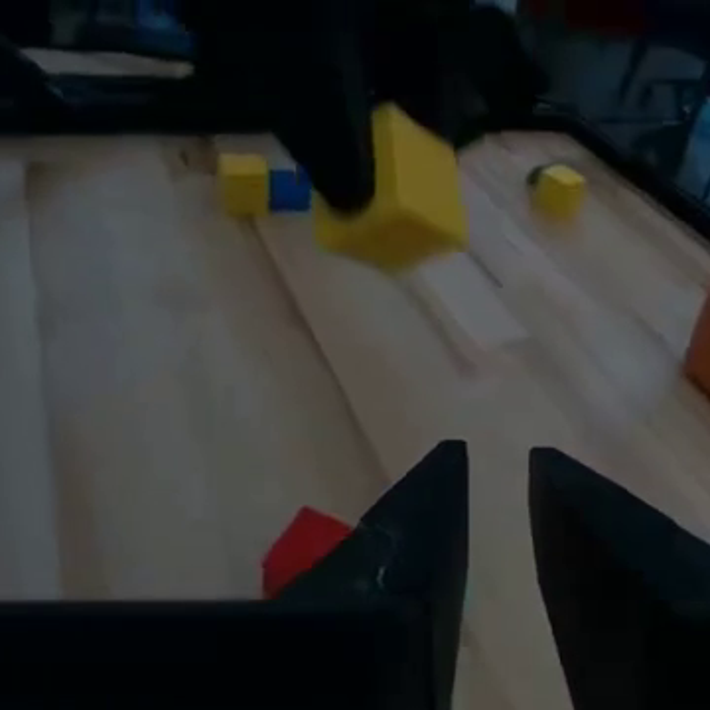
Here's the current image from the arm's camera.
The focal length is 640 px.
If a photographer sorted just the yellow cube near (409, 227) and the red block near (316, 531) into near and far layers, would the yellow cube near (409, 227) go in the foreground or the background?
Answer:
the foreground
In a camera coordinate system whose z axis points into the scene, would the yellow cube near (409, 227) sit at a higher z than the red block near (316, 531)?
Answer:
no
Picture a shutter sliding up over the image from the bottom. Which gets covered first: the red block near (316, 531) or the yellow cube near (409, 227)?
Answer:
the red block
